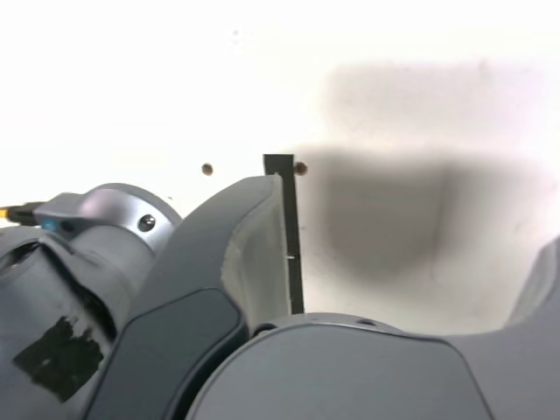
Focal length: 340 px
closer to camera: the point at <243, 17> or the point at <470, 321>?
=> The point at <243, 17>.
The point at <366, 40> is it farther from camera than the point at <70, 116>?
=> No.
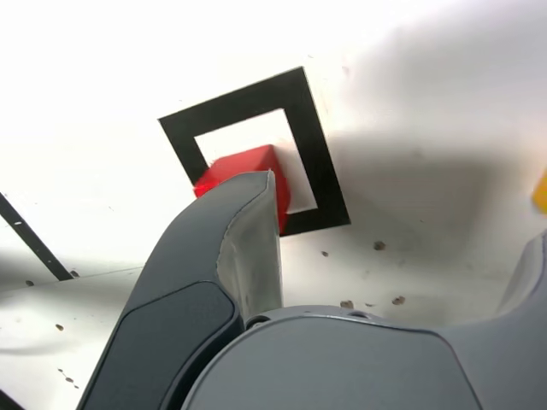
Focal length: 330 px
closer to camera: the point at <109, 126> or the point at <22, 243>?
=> The point at <109, 126>.
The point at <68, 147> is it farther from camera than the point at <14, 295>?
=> No.
